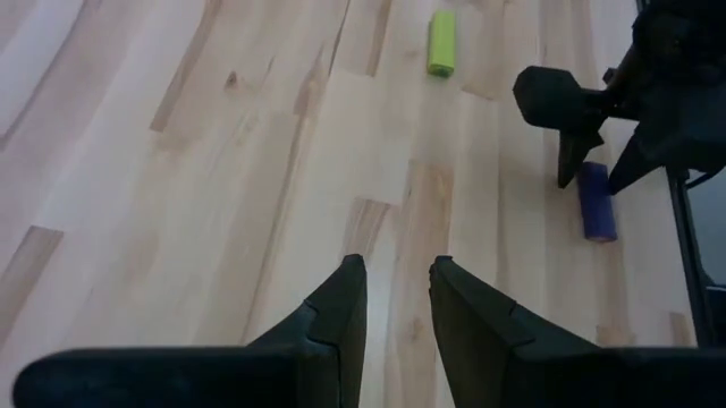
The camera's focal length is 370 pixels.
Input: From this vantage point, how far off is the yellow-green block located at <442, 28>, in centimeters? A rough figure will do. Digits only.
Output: 38
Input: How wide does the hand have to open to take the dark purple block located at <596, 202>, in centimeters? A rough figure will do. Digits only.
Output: 3
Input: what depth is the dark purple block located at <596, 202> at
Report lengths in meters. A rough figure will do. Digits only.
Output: 0.34
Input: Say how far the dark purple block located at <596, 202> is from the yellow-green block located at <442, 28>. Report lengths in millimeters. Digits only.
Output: 230
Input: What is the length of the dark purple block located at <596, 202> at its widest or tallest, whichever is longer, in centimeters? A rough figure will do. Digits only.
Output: 8
